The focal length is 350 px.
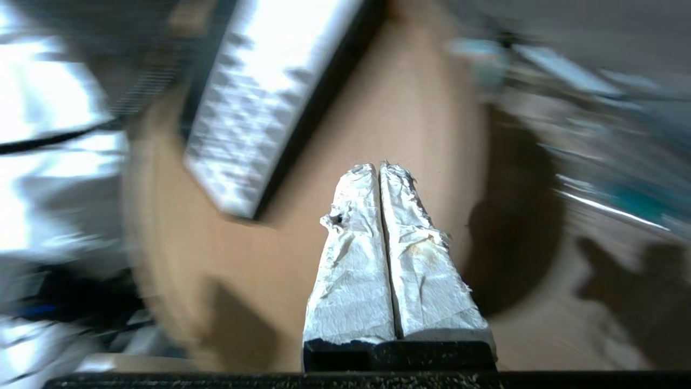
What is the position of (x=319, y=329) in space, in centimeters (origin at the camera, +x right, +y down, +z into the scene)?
(-0.6, 2.7, 7.2)

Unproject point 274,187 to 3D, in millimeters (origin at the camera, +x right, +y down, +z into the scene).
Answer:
(-58, -8, 279)

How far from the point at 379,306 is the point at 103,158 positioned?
648mm

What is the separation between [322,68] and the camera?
230 mm

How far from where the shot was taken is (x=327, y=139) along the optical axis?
27.1 centimetres

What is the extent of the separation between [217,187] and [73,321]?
18.10 inches

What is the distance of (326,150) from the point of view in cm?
27.4

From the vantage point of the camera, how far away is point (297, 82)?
9.35 inches

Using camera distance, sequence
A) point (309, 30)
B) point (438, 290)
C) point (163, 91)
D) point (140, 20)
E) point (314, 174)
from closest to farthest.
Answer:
point (438, 290) → point (309, 30) → point (314, 174) → point (163, 91) → point (140, 20)

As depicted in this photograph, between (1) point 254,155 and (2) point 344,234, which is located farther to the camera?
(1) point 254,155

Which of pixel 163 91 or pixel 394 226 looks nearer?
pixel 394 226

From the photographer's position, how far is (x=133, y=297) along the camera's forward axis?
0.635 metres

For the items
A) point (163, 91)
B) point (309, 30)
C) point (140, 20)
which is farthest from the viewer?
point (140, 20)

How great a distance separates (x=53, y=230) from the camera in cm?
59.2

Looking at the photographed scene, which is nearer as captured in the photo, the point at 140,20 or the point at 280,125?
the point at 280,125

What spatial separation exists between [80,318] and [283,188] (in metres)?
0.504

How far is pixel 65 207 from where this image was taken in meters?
0.579

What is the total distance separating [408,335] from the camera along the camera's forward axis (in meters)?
0.070

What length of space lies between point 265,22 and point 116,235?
0.596 meters

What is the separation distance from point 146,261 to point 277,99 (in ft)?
0.987

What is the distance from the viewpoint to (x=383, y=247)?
8.7 cm

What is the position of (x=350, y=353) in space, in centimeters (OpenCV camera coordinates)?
(0.1, 3.0, 6.8)

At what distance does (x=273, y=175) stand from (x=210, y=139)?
83 mm
